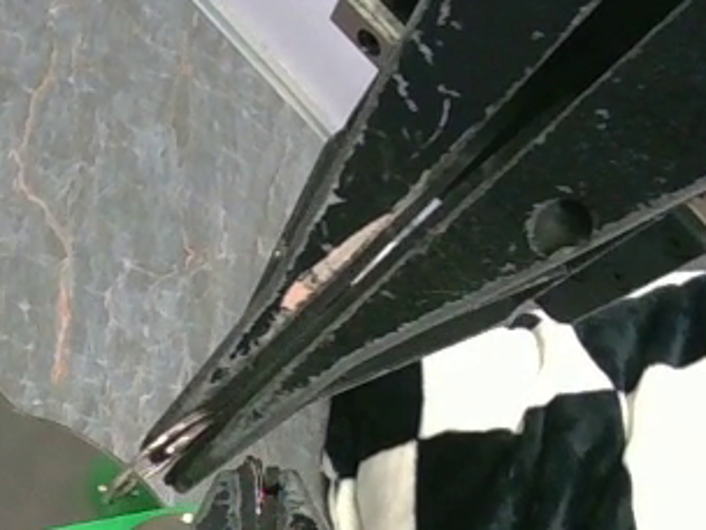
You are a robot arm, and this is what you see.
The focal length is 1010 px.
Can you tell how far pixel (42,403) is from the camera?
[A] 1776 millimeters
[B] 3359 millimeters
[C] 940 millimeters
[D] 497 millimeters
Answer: D
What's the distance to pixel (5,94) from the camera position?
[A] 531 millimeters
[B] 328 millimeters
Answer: A
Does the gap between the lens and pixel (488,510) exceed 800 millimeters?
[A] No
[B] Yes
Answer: A
